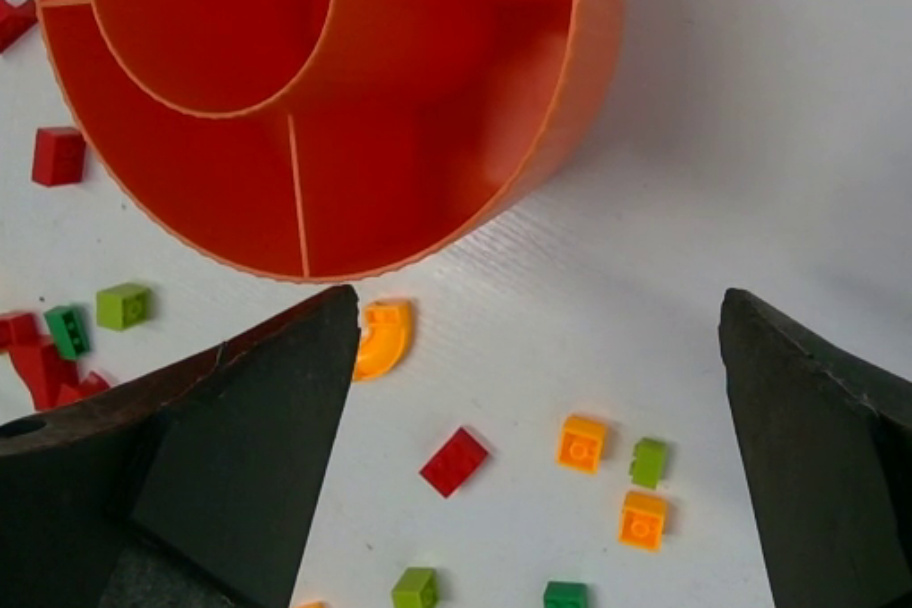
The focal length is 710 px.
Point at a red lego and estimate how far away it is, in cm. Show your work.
Position in the image: (458, 460)
Edges: (433, 484), (477, 439)
Span in the image = √((477 − 433)² + (484 − 439)²) = 63 px
Real span ≈ 2.6 cm
Distance = focal length × real span / span in the image = 710 × 2.6 / 63 = 29.3 cm
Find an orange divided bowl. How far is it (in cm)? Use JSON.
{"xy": [422, 54], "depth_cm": 18.3}
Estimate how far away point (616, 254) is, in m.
0.257
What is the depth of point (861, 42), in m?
0.225
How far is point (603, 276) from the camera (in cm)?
26.0
